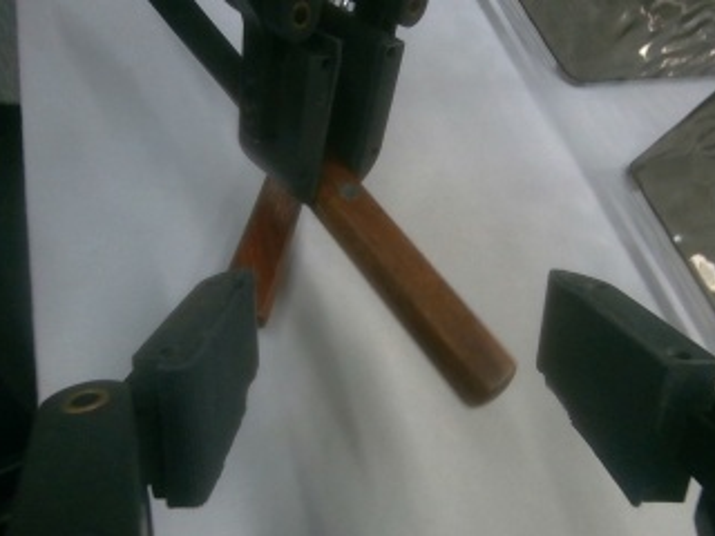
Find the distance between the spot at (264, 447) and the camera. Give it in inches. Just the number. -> 5.4
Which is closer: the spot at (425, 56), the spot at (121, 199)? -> spot at (121, 199)
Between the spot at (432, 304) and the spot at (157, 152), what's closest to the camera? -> spot at (432, 304)
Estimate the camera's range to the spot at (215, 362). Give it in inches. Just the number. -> 2.9
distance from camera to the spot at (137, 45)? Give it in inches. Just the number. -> 7.3
